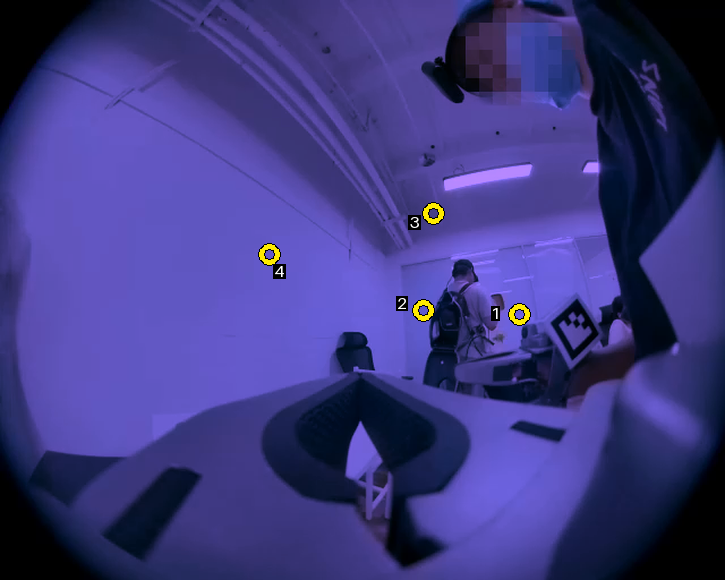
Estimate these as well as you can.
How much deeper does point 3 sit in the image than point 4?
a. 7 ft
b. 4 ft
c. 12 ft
a

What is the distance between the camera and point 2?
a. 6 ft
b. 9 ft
b

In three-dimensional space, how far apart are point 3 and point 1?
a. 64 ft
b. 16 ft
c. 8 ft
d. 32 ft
c

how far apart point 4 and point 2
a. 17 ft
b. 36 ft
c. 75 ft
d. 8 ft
d

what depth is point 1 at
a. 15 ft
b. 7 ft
b

